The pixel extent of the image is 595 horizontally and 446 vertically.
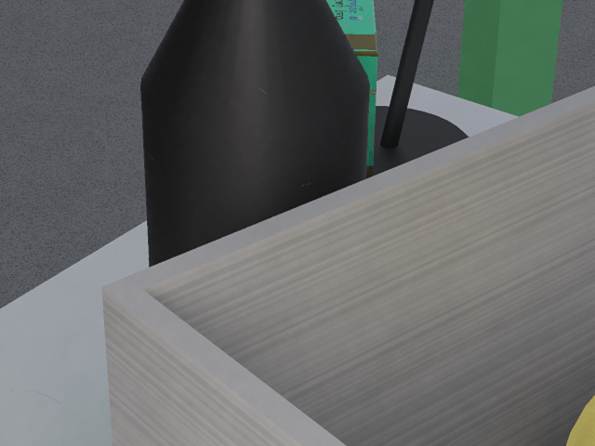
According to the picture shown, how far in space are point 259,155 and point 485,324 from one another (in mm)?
128

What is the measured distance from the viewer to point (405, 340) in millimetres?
560

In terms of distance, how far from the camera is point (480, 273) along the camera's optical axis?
57.4 centimetres

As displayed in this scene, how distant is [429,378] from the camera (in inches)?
22.88

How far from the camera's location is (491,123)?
41.11 inches

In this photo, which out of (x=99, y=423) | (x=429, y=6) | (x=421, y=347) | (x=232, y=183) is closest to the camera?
(x=232, y=183)

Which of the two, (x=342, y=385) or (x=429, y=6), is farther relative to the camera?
(x=429, y=6)

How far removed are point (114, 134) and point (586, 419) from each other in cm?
210.4

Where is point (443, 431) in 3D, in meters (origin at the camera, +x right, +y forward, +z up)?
(0.061, 0.604, -0.086)

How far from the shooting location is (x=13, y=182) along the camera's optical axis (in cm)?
245.8

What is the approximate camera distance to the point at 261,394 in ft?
1.36

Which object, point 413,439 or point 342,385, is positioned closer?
point 342,385

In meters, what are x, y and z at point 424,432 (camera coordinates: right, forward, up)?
(0.052, 0.595, -0.085)

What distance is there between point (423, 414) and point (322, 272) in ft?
0.35

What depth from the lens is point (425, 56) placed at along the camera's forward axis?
291.4cm

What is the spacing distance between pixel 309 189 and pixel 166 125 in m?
0.06

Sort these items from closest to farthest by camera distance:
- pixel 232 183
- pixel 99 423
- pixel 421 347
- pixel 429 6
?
pixel 232 183 → pixel 421 347 → pixel 99 423 → pixel 429 6

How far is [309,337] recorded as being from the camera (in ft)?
1.71

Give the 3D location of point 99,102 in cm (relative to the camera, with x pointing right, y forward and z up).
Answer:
(-36.9, 271.9, 22.4)

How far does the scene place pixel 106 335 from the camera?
0.47 meters

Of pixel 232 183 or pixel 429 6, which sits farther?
pixel 429 6

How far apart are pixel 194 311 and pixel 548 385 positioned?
0.22 m

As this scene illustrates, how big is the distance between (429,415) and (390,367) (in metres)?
0.04
